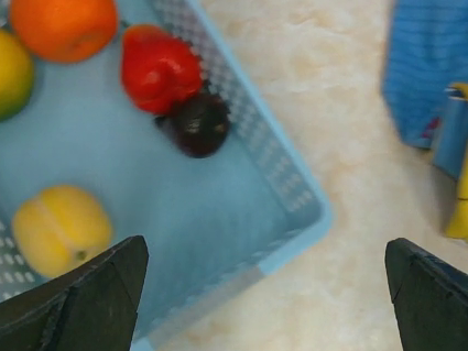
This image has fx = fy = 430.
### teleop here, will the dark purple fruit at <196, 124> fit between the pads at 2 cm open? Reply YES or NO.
NO

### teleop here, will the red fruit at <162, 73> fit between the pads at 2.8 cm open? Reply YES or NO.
NO

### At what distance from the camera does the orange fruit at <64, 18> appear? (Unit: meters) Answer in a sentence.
Seen from the camera, the orange fruit at <64, 18> lies at a depth of 0.305 m.

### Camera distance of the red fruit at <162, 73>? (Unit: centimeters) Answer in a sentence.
Looking through the camera, the red fruit at <162, 73> is about 32.0 cm away.

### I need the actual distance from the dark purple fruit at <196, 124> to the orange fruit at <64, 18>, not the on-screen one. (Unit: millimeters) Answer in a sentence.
The dark purple fruit at <196, 124> and the orange fruit at <64, 18> are 119 mm apart.

